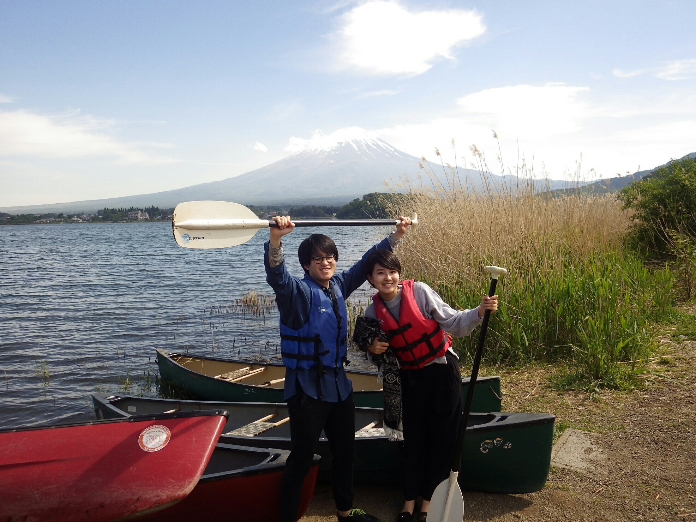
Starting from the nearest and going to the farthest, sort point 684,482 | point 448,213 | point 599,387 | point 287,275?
point 287,275 → point 684,482 → point 599,387 → point 448,213

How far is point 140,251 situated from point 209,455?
38.8 meters

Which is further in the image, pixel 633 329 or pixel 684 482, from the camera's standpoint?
pixel 633 329

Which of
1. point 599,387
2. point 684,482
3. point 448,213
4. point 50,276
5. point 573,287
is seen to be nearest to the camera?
point 684,482

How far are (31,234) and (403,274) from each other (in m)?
83.6

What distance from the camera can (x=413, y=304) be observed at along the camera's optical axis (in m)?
2.89

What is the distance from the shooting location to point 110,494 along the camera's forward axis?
277 cm

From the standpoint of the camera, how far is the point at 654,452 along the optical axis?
139 inches

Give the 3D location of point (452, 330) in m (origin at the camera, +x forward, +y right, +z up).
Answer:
(2.87, 0.60, -0.40)

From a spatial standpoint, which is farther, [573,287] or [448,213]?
[448,213]

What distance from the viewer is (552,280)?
5.74 metres

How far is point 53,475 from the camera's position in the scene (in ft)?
9.27

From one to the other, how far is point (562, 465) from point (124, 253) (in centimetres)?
3708

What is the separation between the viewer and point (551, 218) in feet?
22.8

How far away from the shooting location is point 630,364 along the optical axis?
4.88m

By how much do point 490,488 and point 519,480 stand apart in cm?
20

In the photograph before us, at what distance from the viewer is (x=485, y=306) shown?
2.67 meters

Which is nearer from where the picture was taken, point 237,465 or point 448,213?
point 237,465

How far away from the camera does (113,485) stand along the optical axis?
2.78 m

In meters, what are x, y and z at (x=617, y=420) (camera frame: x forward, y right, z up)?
(4.05, 2.18, -1.29)

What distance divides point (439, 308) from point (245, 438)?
186 centimetres

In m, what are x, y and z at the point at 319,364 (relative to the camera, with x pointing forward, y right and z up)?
(2.74, -0.16, -0.57)

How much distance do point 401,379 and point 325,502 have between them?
46.3 inches
